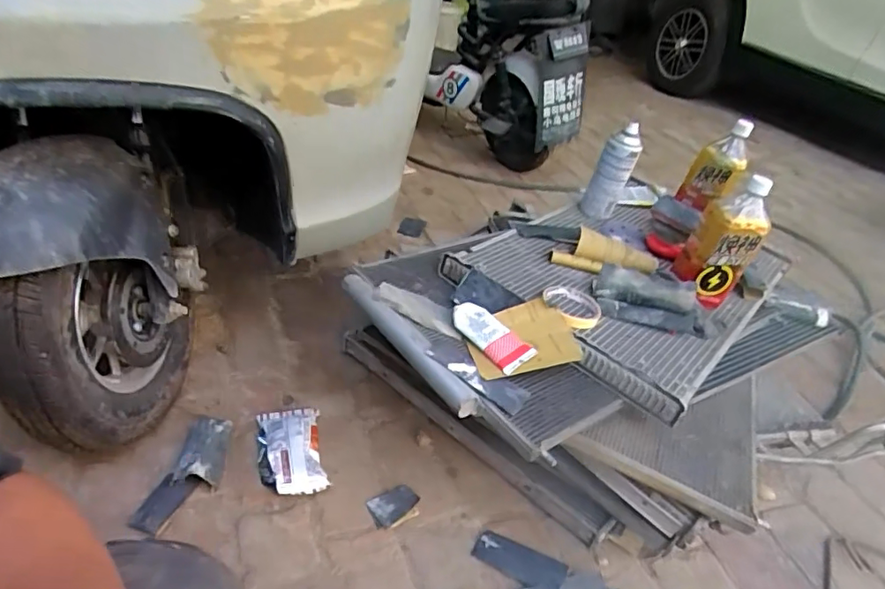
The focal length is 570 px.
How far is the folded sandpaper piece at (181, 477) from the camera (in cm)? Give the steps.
Edges: (227, 420), (150, 536)
Physical size ≈ 22.6 cm
Size in the image = √((227 − 150)² + (536 − 420)²) = 139 px
Depth = focal length × physical size / size in the image = 570 × 22.6 / 139 = 92.7 cm
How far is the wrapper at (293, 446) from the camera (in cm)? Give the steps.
Edges: (293, 409), (293, 495)
Physical size ≈ 14.6 cm
Size in the image = 495 − 409 = 86 px
Depth = focal length × physical size / size in the image = 570 × 14.6 / 86 = 96.8 cm
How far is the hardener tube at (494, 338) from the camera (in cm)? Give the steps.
Edges: (453, 308), (523, 363)
Physical size ≈ 12.0 cm
Size in the image = √((523 − 453)² + (363 − 308)²) = 89 px
Depth = focal length × physical size / size in the image = 570 × 12.0 / 89 = 76.9 cm
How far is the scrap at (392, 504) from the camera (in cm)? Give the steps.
Edges: (372, 517), (418, 494)
Physical size ≈ 8.3 cm
Size in the image = √((418 − 372)² + (517 − 494)²) = 51 px
Depth = focal length × physical size / size in the image = 570 × 8.3 / 51 = 92.8 cm
